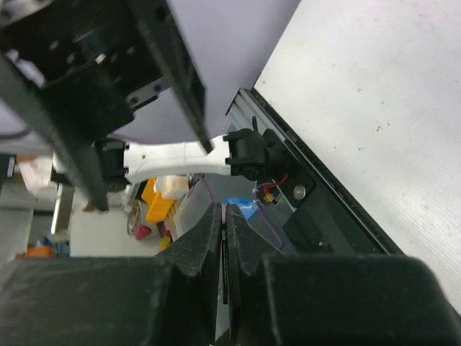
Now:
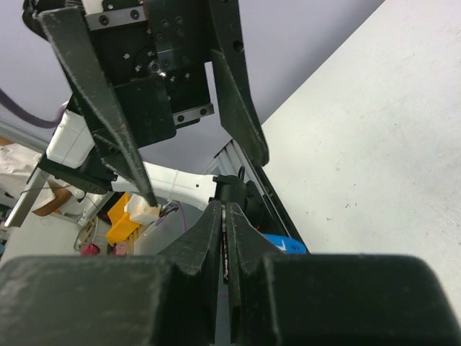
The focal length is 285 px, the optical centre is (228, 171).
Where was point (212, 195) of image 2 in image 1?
[228, 155]
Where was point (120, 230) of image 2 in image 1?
[157, 210]
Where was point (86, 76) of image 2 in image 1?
moved
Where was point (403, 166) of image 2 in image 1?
[439, 63]
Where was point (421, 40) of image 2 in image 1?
out of view
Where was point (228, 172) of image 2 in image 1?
[243, 125]
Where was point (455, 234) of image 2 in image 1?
out of view
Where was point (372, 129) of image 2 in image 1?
[392, 30]
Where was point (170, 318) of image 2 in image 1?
on the gripper
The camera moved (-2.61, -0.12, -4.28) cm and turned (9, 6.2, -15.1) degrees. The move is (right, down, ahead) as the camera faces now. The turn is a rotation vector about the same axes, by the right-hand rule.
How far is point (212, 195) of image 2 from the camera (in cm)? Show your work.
Same point in image 1: (228, 155)
Lens distortion: small
Without the rotation = (228, 155) rotated by (-9, -6.2, 15.1) degrees = (196, 196)
Shift in x = 196 - 212 = -16 px
Pixels from centre = 196 - 228 = -32 px
Depth = (focal length * move right - pixels from centre * move ahead) / shift = (285 * (-2.61) - (-32) * (-4.28)) / (-16) = (-743.85 - 136.96) / (-16) = -880.81 / (-16) = 55.1 cm
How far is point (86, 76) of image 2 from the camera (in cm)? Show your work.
Same point in image 1: it moved, so can't triangulate
Estimated depth ≈ 16.3 cm
